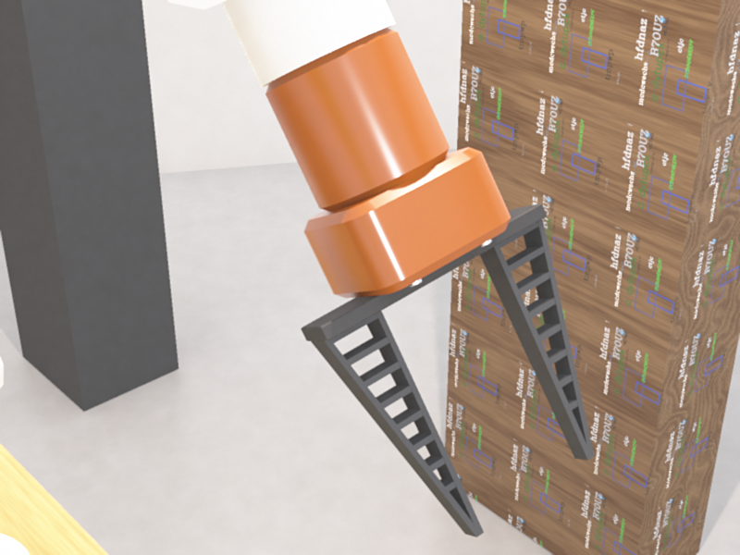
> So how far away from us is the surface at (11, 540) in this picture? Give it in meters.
0.84
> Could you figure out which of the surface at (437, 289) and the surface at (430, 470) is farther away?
surface at (437, 289)
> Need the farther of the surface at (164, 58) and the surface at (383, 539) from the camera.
surface at (164, 58)
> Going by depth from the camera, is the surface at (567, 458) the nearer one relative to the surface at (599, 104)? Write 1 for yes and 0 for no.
0
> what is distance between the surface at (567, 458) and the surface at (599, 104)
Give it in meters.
0.61
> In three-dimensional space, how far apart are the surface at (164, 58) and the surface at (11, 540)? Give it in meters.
2.51
